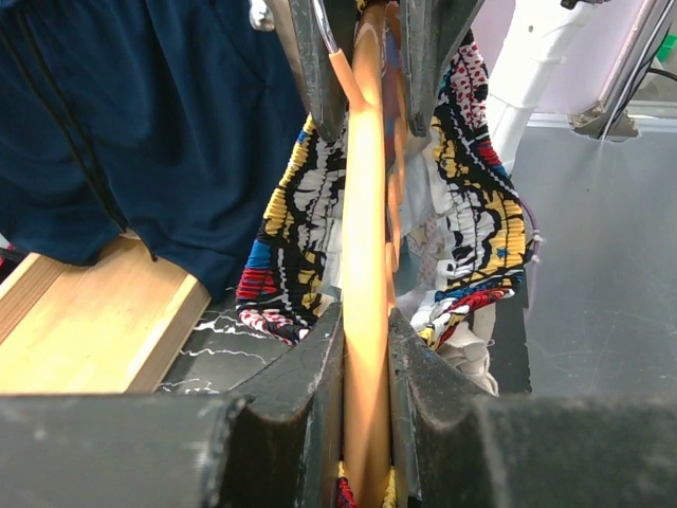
### Need depth of the surface at [232, 219] from the camera. [cm]
59.9 cm

### is the surface at [384, 446] further away than 20 cm from cam
Write 1 for yes and 0 for no.
0

### How far apart are the surface at [114, 31] and the surface at [84, 238] in real space, point to point? [cm]
32.3 cm

### What is the distance between the surface at [273, 157] and the surface at [384, 446], measured point to point? [cm]
46.2 cm

